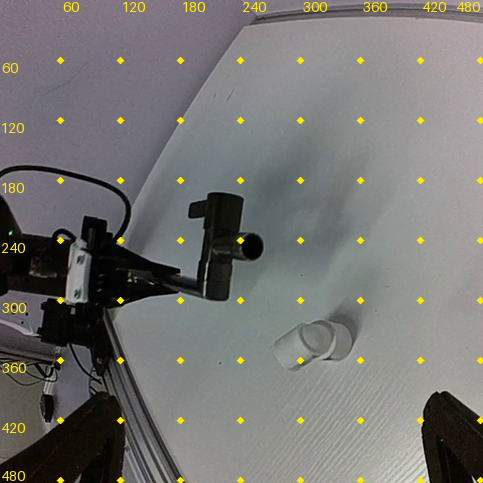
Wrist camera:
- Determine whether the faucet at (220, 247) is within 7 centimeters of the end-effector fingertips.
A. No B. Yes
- A
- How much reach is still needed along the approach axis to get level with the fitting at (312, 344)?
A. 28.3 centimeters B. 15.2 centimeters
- B
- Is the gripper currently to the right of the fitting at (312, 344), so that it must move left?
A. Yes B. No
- B
